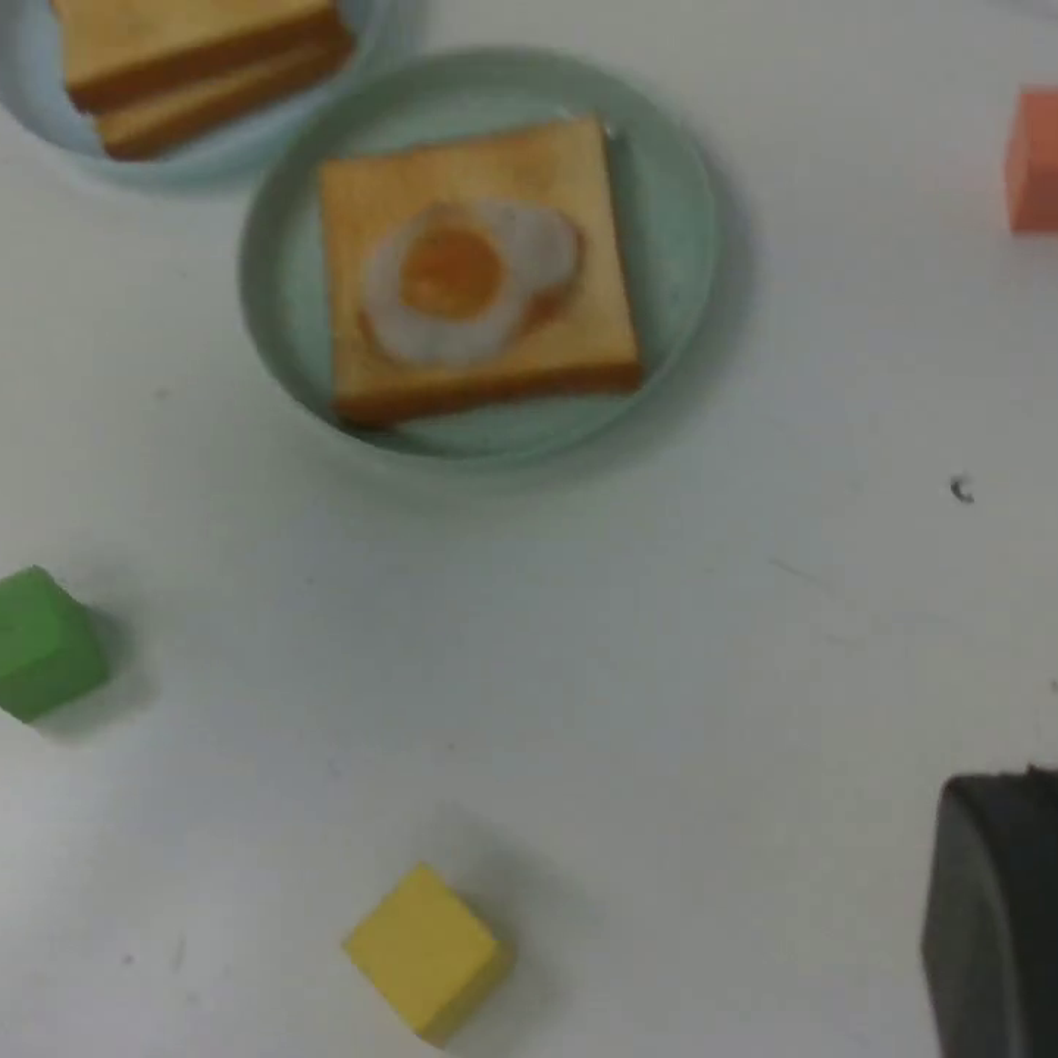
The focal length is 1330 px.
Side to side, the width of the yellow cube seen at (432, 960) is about 4.3 centimeters.
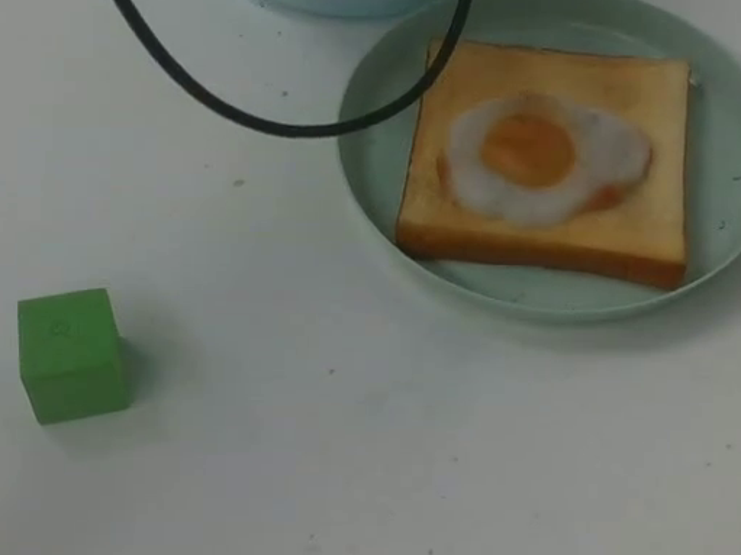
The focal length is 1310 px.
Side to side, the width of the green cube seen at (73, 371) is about 3.6 centimeters.
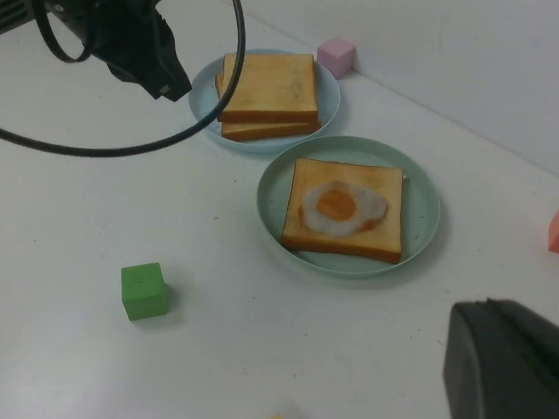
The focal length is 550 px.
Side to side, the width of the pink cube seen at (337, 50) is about 5.0 centimeters.
